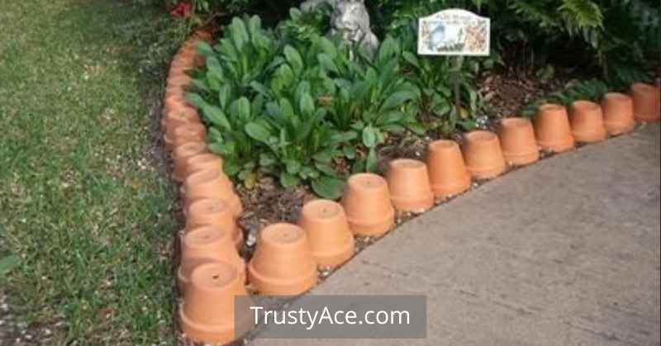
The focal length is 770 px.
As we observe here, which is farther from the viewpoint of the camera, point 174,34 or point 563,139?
point 174,34

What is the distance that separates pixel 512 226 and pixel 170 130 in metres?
1.73

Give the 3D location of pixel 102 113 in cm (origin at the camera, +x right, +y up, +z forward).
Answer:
(-126, 33, 428)

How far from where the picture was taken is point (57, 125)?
407 cm

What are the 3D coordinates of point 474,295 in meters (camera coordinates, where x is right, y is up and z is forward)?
(0.46, -0.39, 2.48)

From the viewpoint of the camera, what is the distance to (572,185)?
3.16 m

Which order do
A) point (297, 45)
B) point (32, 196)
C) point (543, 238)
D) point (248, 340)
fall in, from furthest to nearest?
point (297, 45) → point (32, 196) → point (543, 238) → point (248, 340)

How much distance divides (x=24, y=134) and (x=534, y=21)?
8.67 feet

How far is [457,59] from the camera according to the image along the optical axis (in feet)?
11.9

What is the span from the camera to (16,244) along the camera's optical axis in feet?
9.55

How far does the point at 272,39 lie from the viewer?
13.5 feet

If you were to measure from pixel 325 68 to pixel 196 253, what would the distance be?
4.67 ft

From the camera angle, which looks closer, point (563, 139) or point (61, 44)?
point (563, 139)

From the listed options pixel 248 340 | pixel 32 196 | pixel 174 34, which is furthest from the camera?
pixel 174 34

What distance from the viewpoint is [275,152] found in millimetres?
3162

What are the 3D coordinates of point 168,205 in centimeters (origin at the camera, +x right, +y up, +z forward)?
(-68, -13, 323)

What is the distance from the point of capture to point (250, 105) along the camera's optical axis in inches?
132

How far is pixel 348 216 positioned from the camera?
9.50ft

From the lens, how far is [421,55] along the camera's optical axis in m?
3.76

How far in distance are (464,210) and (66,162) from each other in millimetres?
1864

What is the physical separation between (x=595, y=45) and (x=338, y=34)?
4.21 ft

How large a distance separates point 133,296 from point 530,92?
8.47 ft

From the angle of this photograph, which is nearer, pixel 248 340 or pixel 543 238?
pixel 248 340
